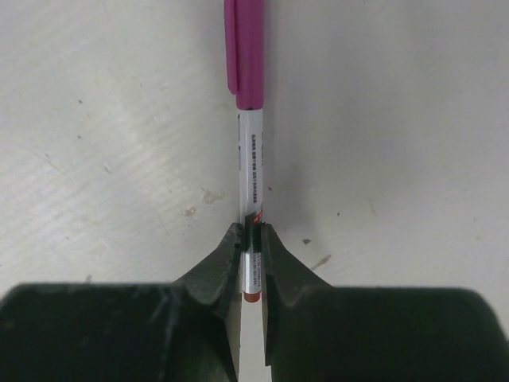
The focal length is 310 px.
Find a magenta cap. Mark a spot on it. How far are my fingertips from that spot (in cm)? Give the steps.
Where the fingertips would meet: at (252, 230), depth ≈ 14.9 cm
Magenta cap: at (244, 17), depth ≈ 10.1 cm
Forward = object depth - fingertip depth = 10.1 - 14.9 = -4.8 cm
Right of the fingertips ≈ -0.2 cm
Down from the fingertips ≈ -7.5 cm
Distance = √(forward² + right² + down²) = √((-4.8)² + (-0.2)² + (-7.5)²) = 8.9 cm
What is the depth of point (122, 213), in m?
0.15
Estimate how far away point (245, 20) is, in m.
0.10
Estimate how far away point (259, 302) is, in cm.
17.4
